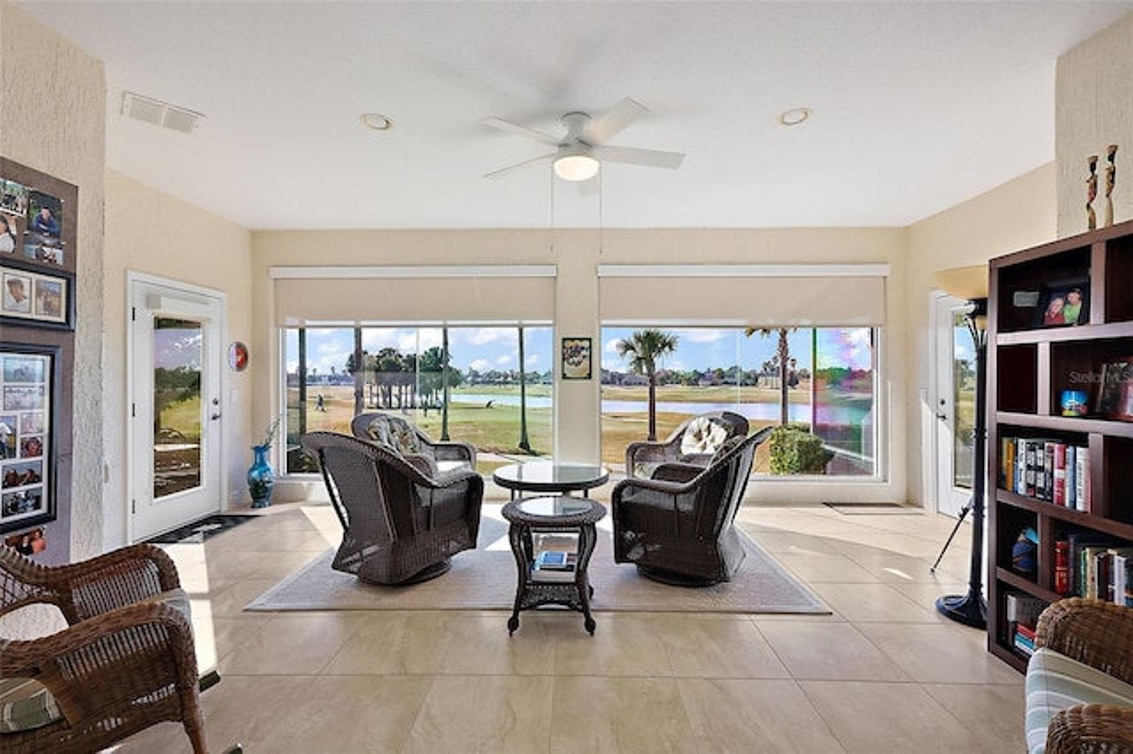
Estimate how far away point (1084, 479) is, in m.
2.07
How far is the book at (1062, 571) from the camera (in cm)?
217.0
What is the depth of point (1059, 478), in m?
2.18
